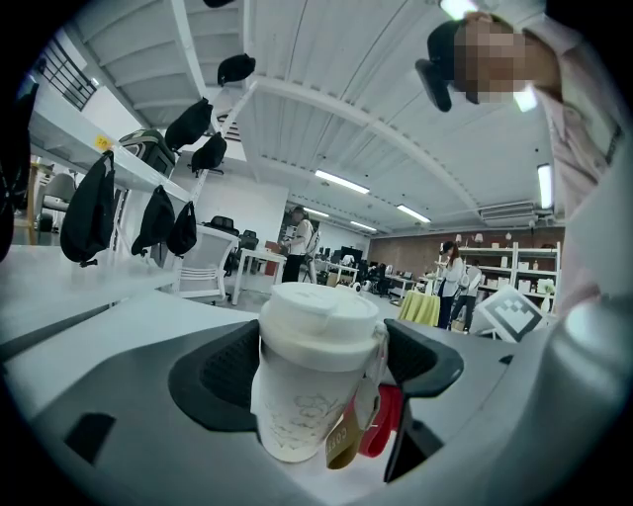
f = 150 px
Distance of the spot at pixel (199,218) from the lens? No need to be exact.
approximately 363 centimeters

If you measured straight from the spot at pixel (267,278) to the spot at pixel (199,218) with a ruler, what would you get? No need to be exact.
approximately 271 centimeters

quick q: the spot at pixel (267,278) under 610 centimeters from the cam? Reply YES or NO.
YES

